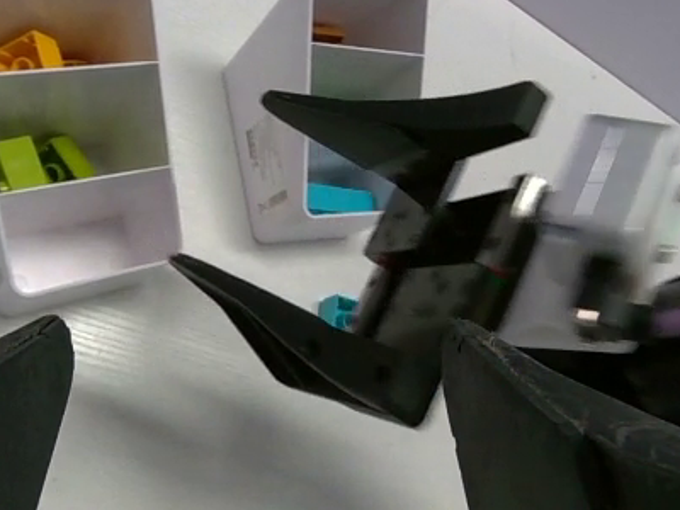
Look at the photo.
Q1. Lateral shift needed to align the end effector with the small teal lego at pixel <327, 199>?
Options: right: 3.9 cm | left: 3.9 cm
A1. right: 3.9 cm

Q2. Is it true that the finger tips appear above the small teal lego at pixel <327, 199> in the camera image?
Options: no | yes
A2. no

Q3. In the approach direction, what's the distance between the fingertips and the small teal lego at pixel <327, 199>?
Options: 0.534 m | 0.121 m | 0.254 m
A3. 0.254 m

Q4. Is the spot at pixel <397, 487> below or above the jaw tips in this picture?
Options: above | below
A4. below

